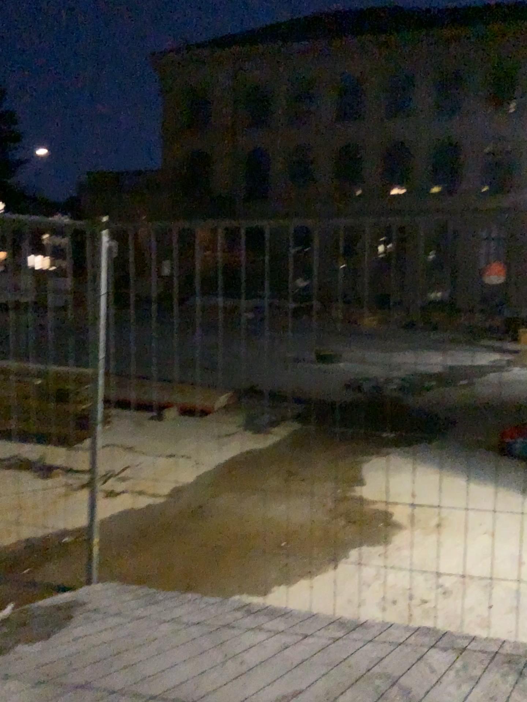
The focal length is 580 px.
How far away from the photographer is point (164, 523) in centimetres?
413

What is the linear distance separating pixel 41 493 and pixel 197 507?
1.18 m

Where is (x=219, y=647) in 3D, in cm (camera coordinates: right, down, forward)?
(-16, 116, 222)

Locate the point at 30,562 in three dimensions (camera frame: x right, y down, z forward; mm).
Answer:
(-1321, 1246, 3326)

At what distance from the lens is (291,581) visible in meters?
3.30

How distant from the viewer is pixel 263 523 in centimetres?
409

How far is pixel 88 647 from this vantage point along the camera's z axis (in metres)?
2.27

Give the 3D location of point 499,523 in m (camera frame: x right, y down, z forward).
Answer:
(1.66, 1.27, 4.10)

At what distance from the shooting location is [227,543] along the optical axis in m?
3.78

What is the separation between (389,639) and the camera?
7.50 feet

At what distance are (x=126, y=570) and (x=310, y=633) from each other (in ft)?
4.79

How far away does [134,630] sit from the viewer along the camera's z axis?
2.37 meters

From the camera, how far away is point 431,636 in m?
2.31

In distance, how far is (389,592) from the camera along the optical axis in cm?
316
